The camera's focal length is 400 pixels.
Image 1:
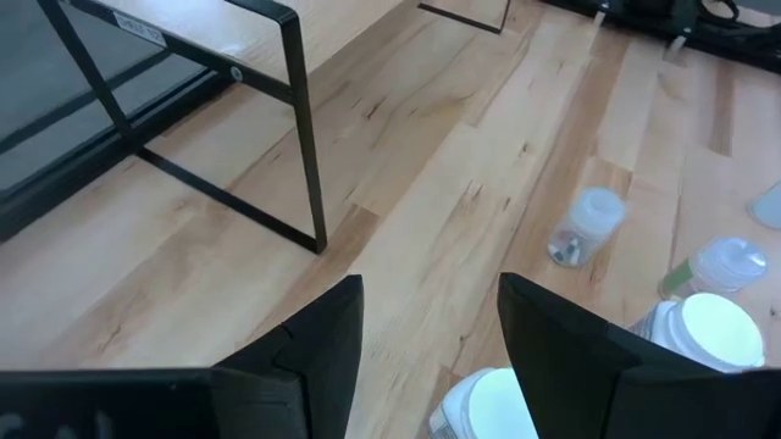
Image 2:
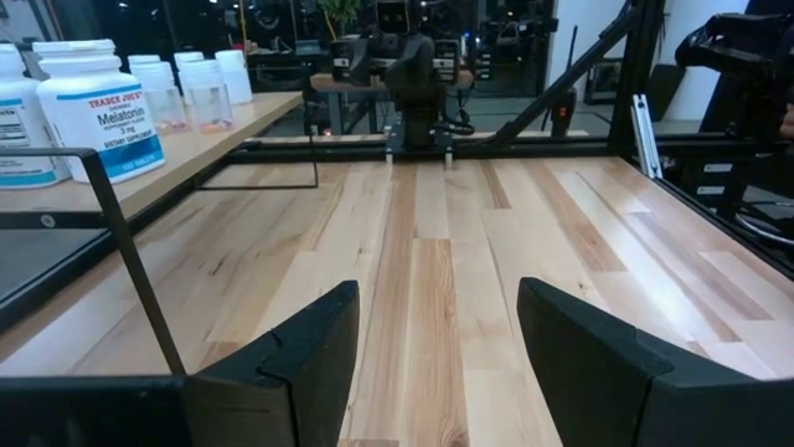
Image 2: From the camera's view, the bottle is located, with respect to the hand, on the left.
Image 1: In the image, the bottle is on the right.
